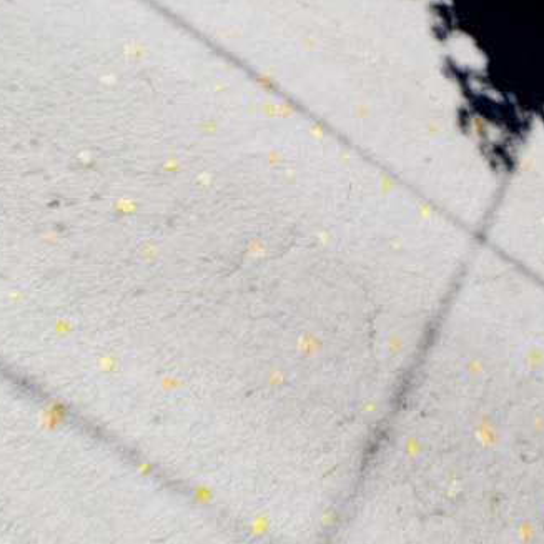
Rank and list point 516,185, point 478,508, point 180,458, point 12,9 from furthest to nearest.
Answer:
point 516,185 → point 12,9 → point 478,508 → point 180,458

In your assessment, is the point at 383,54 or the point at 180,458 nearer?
the point at 180,458

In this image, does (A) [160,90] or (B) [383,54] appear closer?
(A) [160,90]

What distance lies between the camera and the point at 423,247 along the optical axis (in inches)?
165

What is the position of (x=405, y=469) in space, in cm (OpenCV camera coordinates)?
(92, 130, 370)

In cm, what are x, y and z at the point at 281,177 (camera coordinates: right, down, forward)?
(9, -75, 409)

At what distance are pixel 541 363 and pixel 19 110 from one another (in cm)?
430

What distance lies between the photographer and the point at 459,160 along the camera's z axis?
4.51 metres

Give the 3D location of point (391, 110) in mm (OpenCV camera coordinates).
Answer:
(1072, -1447, 4501)

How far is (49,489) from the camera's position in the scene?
130 inches

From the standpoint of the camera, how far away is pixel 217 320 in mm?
3709

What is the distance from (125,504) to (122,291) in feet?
3.98

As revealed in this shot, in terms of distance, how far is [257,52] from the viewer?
436 centimetres

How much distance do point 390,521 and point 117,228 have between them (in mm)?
2602

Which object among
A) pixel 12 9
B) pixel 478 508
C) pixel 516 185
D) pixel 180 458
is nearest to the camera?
pixel 180 458

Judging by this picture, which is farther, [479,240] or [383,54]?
[383,54]

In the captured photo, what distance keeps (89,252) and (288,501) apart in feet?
6.58

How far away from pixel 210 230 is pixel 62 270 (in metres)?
0.95

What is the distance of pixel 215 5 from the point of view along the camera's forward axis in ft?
14.4

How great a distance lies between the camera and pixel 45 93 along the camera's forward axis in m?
3.88

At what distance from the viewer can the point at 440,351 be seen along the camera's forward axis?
3.98 meters

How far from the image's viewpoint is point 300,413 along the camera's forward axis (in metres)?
3.66

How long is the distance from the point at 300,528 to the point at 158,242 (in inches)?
79.0
